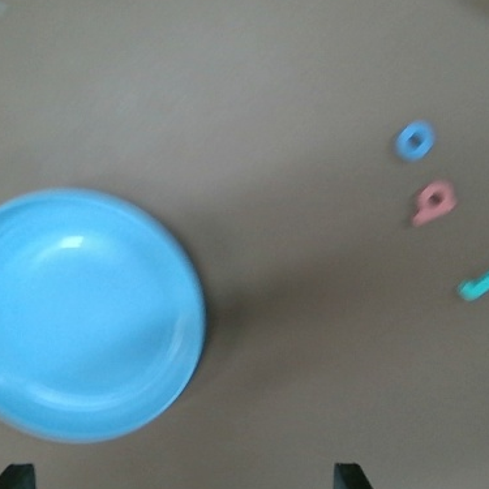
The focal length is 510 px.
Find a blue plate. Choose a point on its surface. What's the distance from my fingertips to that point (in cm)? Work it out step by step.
Where the fingertips would meet: pixel (186, 474), depth ~ 16.4 cm
Blue plate: pixel (73, 307), depth ~ 39.6 cm
Ahead = object depth - fingertip depth = 39.6 - 16.4 = 23.2 cm
Right of the fingertips ~ -10.3 cm
Down from the fingertips ~ -4.4 cm
Straight-line distance = sqrt(ahead**2 + right**2 + down**2) = sqrt(23.2**2 + (-10.3)**2 + (-4.4)**2) = 25.8 cm
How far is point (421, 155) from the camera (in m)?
0.382
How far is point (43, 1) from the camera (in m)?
0.349
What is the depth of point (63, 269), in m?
0.389
